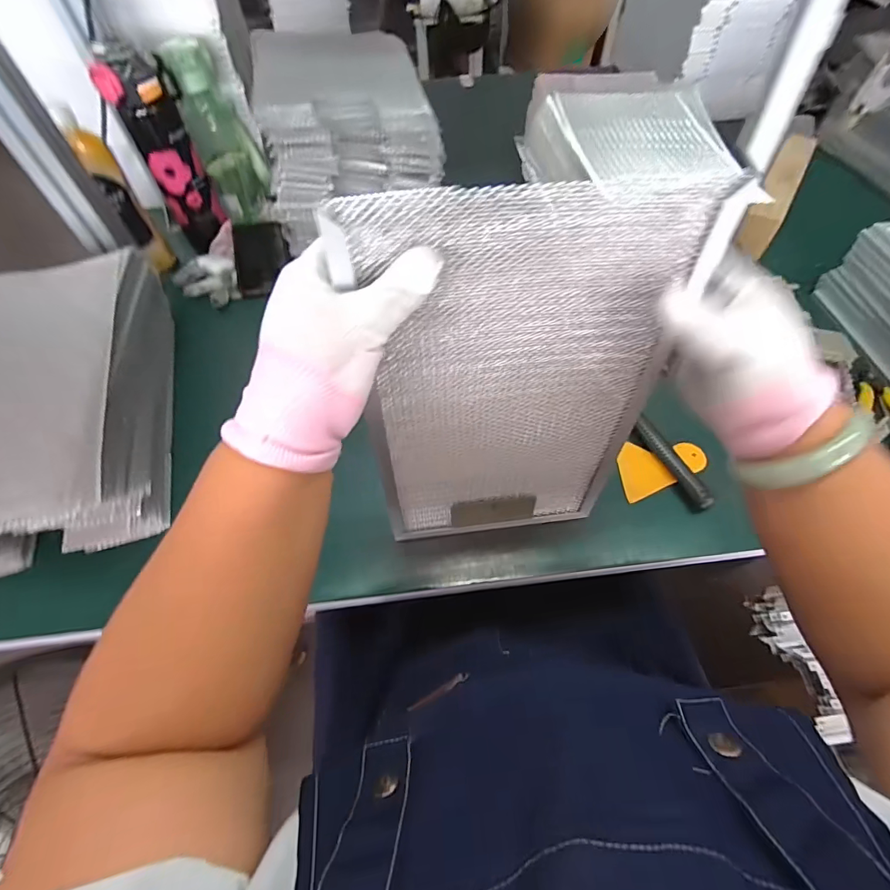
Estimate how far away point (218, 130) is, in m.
0.647
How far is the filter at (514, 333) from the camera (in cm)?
33.5
